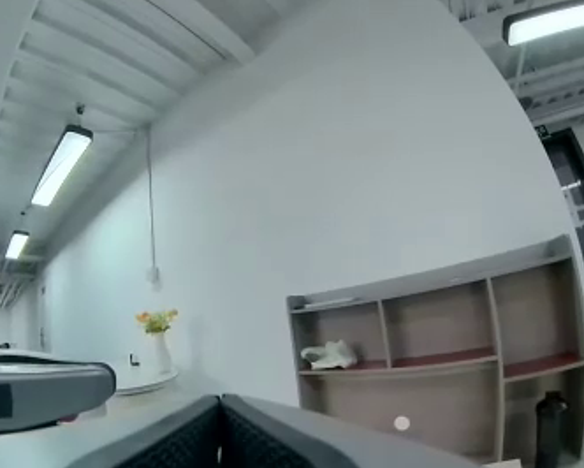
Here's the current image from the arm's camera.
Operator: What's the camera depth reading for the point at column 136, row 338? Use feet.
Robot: 5.1
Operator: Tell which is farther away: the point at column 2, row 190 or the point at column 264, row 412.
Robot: point at column 2, row 190
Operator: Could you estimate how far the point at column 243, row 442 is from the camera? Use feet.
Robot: 0.3
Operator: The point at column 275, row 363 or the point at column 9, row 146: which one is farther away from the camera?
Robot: point at column 9, row 146
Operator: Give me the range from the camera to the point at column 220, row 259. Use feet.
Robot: 4.2
